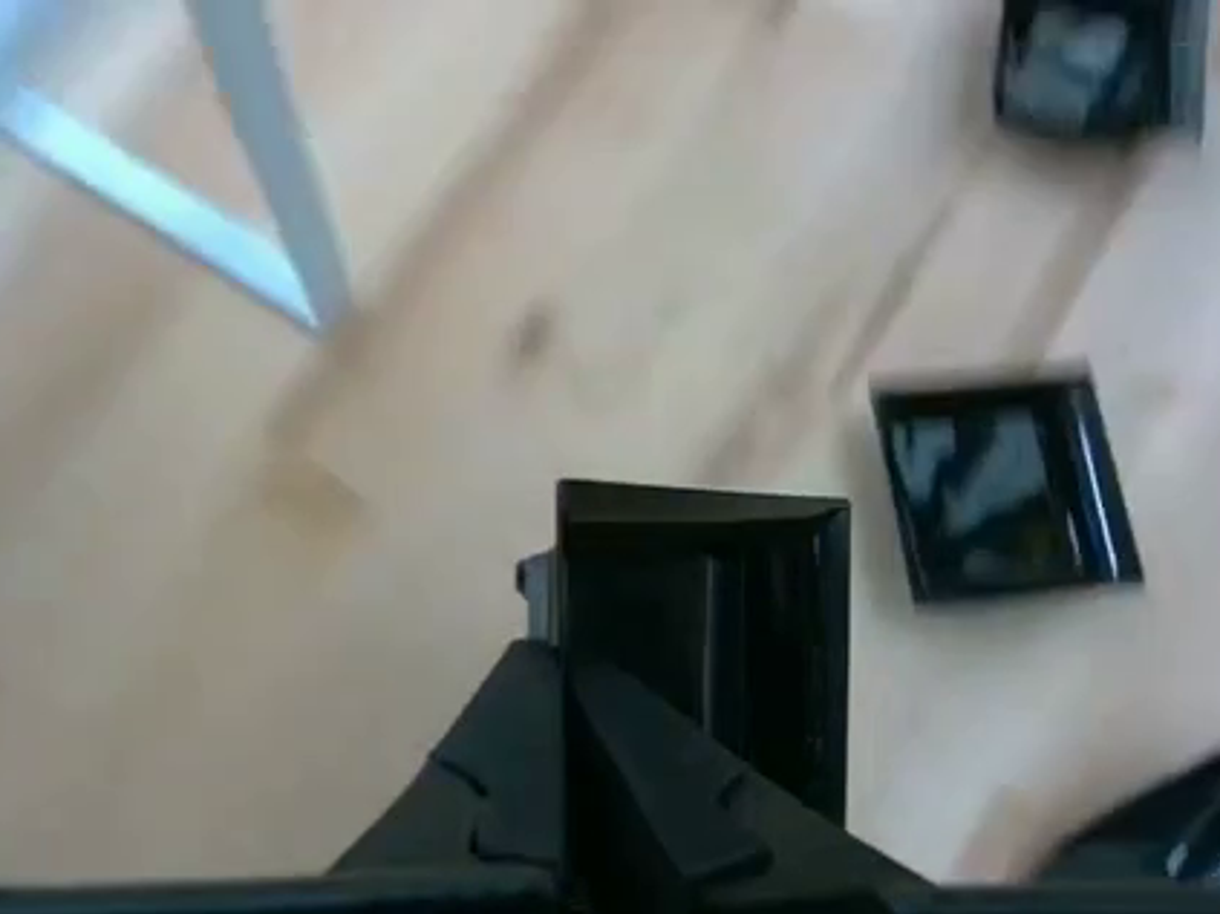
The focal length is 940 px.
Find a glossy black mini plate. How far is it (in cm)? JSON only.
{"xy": [1013, 529], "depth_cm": 25.1}
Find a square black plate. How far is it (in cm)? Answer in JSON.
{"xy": [1143, 99], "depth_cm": 28.0}
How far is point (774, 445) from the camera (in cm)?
26.5
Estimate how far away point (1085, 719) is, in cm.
24.8
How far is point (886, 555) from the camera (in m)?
0.26
